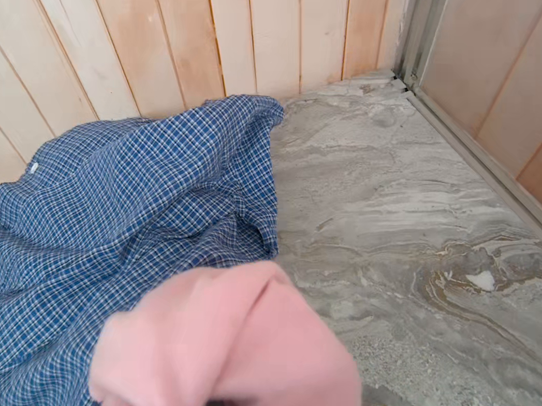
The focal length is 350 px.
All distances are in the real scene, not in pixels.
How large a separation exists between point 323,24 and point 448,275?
342 millimetres

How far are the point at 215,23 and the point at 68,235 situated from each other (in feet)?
1.083

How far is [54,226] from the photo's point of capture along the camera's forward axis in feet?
0.944

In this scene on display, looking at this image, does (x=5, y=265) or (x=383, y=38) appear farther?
(x=383, y=38)

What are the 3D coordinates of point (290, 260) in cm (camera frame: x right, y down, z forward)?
(1.5, 5.9, 40.7)

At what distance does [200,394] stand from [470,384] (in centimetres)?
33.3

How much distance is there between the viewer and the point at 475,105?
0.537m

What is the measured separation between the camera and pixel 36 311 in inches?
9.48

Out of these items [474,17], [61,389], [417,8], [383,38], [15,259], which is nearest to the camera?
[61,389]

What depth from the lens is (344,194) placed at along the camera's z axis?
0.455 m

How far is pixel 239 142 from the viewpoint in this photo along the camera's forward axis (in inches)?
12.04

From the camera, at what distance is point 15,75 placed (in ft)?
1.313

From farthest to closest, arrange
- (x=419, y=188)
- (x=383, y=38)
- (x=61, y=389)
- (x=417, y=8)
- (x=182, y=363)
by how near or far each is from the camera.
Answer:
1. (x=383, y=38)
2. (x=417, y=8)
3. (x=419, y=188)
4. (x=61, y=389)
5. (x=182, y=363)

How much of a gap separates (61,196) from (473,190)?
17.31 inches

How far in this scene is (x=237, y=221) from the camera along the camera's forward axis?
31.9 centimetres

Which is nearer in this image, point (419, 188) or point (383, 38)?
point (419, 188)

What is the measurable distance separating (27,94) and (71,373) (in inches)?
15.22

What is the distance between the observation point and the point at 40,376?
222 mm

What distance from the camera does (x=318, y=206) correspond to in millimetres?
446

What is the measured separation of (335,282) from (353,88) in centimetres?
29.6

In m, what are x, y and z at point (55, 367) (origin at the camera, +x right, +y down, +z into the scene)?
(-0.153, 0.112, 0.224)

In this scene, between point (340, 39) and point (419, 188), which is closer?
point (419, 188)

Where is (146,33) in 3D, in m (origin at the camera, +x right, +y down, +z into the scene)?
(-0.168, -0.214, 0.432)
